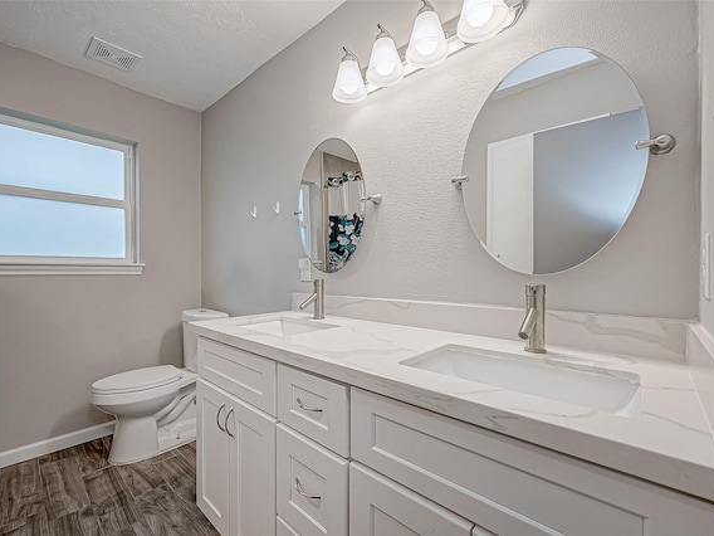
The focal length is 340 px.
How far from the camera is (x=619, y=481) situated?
47cm

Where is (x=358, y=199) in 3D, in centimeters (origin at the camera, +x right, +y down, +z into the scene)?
(1, -32, 159)

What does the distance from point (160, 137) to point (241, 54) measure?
0.99m

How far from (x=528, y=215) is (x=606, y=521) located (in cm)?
83

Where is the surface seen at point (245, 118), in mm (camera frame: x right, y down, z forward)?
(-758, -1013, 2336)

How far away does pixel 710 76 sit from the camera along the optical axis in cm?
69

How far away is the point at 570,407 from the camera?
579mm

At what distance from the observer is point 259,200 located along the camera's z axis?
2.22m

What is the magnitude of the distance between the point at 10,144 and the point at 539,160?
9.44 ft

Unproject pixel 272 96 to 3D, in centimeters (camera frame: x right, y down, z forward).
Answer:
(-52, -106, 212)

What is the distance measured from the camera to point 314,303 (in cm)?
166

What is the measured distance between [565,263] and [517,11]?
0.82m

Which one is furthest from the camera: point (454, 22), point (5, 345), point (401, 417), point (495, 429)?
point (5, 345)

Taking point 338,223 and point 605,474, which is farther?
point 338,223

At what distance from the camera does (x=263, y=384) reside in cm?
112

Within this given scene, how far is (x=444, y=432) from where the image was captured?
2.15 ft

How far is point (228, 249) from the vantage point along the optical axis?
8.28ft

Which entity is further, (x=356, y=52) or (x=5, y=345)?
(x=5, y=345)

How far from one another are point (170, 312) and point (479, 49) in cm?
260

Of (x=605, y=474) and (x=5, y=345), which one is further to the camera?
(x=5, y=345)

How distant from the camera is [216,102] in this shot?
8.65 feet

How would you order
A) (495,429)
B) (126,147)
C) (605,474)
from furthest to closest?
(126,147)
(495,429)
(605,474)

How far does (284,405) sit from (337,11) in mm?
1810
